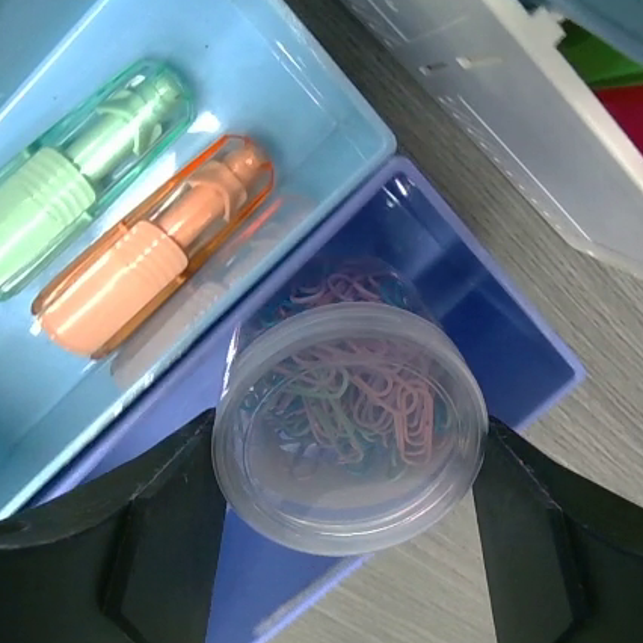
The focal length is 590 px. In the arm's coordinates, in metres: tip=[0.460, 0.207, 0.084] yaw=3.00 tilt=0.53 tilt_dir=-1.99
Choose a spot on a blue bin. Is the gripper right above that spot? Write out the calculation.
Blue bin: at (397, 222)
Going straight down, the gripper lands at: (353, 422)
Error right in the image ≈ 0.022 m
Error up in the image ≈ 0.041 m
Image right, in the arm's axes = (cos(yaw), sin(yaw)) = (cos(3.00), sin(3.00)) = (-0.990, 0.141)
Image up, in the arm's axes = (-sin(yaw), cos(yaw)) = (-0.141, -0.990)
Move = error right · image right + error up · image up = 0.022 · (-0.990, 0.141) + 0.041 · (-0.141, -0.990) = (-0.028, -0.037) m
New position = tip + move = (0.460, 0.207) + (-0.028, -0.037) = (0.432, 0.170) m
Length of the move = √((-0.028)² + (-0.037)²) = 0.046 m
Lined up (within 0.02 m)? 0.046 ≥ 0.02, so no
